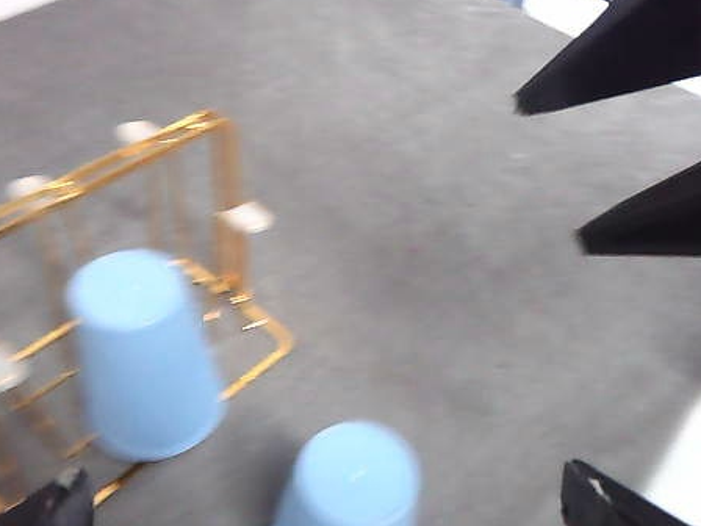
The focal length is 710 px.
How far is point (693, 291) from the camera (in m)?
0.629
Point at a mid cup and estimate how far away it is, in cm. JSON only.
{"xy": [141, 353], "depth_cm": 36.3}
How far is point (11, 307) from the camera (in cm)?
54.0
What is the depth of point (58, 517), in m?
0.108
